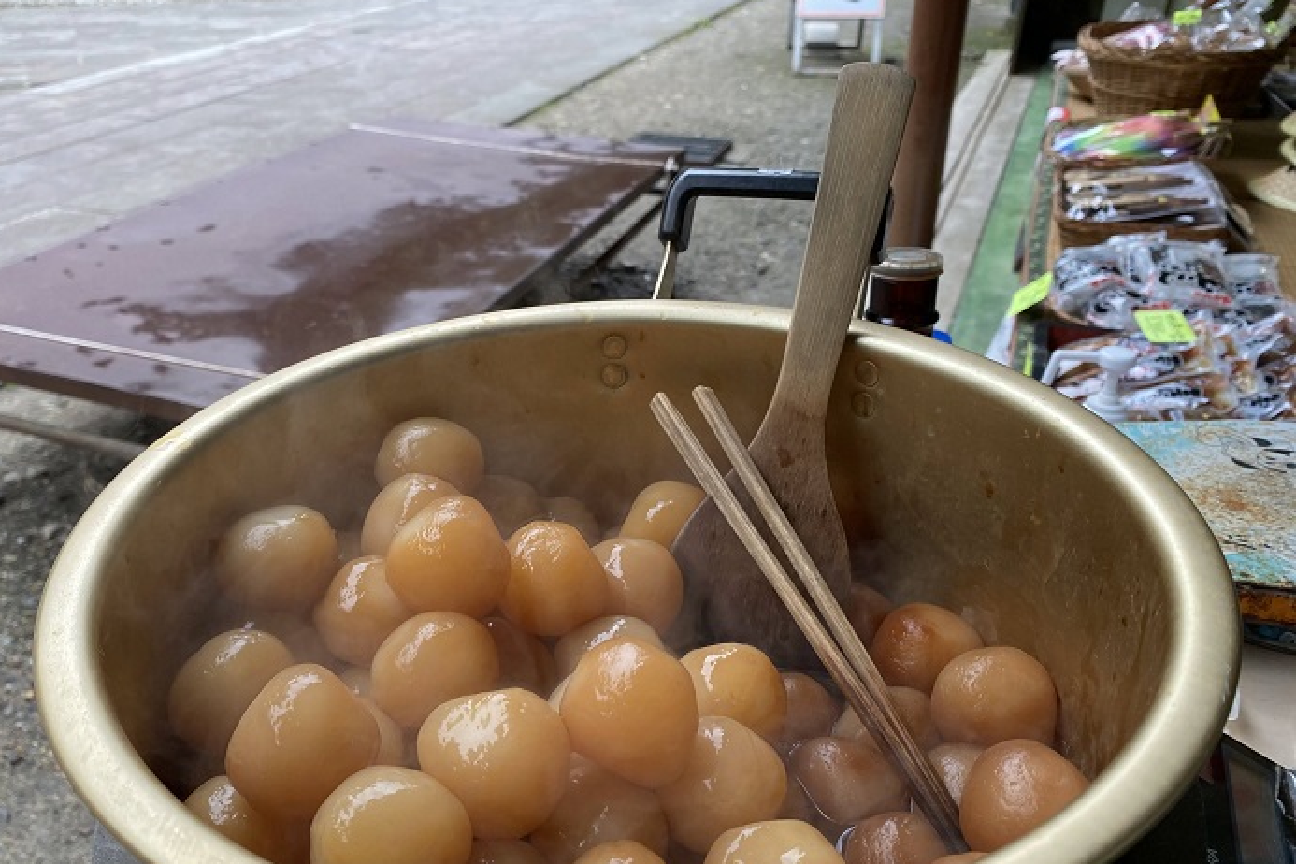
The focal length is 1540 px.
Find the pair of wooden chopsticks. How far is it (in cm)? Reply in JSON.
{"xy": [812, 623], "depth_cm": 68.5}
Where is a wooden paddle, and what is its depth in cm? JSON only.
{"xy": [808, 378], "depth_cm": 73.1}
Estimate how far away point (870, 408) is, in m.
0.749
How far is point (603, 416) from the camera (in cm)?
80.5
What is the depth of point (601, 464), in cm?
82.7
